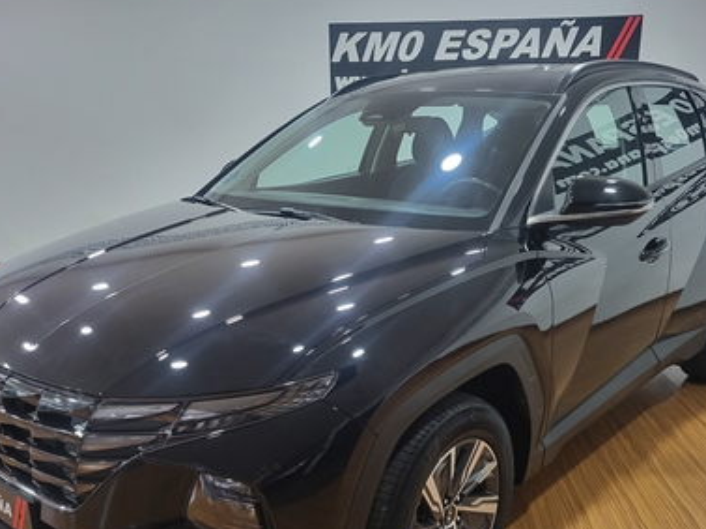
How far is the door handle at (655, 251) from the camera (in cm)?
278.2
